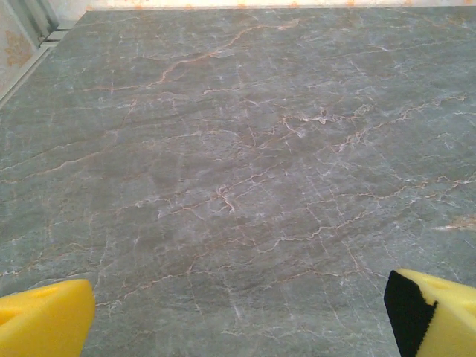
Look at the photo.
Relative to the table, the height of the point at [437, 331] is 82 mm.
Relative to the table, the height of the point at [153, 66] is 0 mm.
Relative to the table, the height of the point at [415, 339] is 71 mm.
